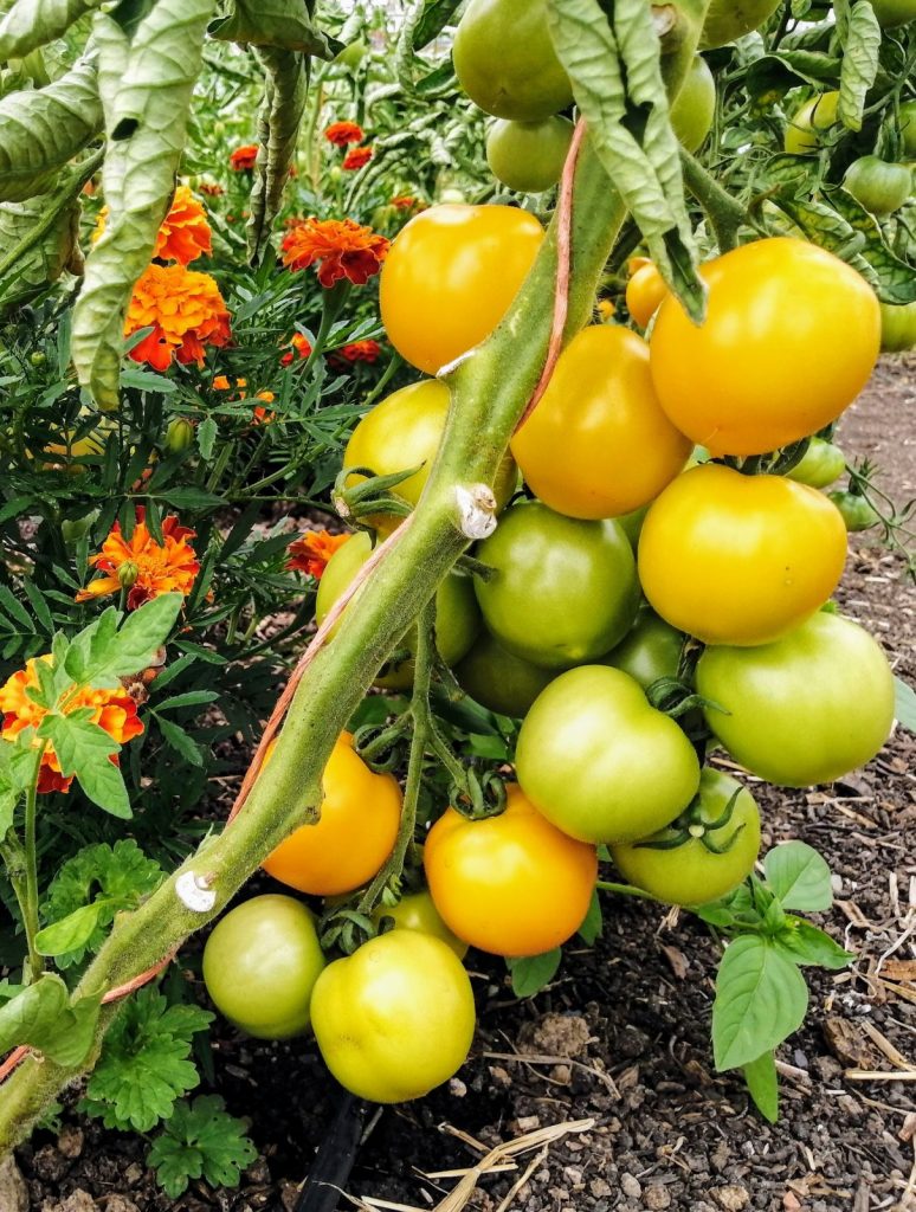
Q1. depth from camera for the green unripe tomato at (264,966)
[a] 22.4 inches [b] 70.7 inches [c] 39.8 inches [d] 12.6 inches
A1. [a]

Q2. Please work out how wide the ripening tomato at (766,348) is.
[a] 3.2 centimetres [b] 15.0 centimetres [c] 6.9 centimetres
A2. [c]

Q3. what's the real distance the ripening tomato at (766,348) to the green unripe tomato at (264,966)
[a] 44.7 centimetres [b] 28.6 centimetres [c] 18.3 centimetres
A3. [b]

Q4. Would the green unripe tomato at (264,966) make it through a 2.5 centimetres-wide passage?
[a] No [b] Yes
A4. [a]

